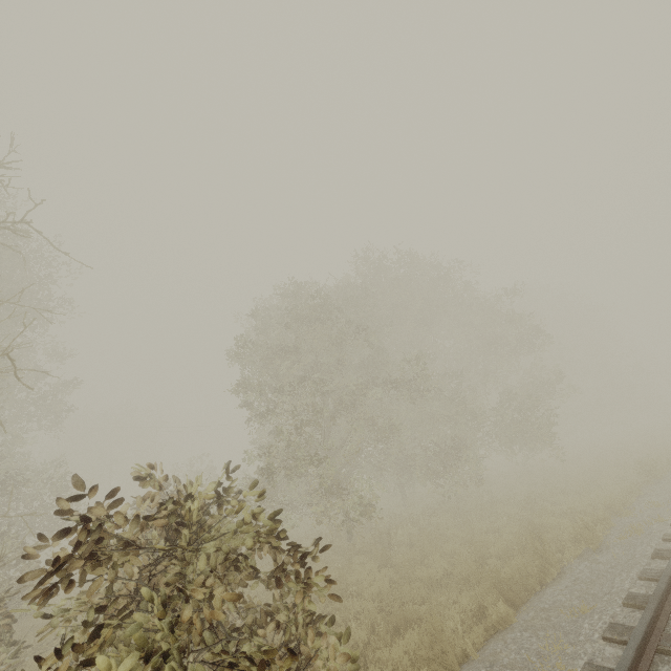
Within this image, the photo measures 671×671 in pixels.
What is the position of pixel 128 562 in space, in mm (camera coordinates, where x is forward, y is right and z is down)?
(3143, -1940, 2126)

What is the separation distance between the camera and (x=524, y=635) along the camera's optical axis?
492cm

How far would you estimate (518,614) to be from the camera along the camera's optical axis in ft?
18.8

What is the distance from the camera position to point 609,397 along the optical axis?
3453 centimetres

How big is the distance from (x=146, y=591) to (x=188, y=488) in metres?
1.33

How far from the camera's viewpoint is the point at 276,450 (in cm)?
1143

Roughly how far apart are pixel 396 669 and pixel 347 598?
3813mm

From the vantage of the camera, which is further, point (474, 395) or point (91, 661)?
point (474, 395)

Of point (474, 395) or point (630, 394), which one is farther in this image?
point (630, 394)

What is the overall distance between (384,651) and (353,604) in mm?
2575

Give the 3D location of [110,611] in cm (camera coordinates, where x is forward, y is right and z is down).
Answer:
(362, -243, 298)

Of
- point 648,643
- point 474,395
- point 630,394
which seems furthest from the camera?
point 630,394

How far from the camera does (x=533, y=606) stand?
5684 millimetres

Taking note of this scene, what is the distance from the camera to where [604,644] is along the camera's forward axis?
418 centimetres

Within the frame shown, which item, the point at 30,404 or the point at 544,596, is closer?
the point at 544,596

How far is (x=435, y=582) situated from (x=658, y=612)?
4.58 meters

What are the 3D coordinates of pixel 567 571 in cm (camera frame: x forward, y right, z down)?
(676, 468, 476)

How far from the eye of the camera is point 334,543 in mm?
12398

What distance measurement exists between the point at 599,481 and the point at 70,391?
92.7 feet

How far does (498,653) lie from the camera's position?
4.66 metres

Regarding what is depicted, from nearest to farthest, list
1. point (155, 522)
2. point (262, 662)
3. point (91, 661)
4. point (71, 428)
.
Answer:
point (91, 661) < point (262, 662) < point (155, 522) < point (71, 428)

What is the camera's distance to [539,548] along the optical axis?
7410mm
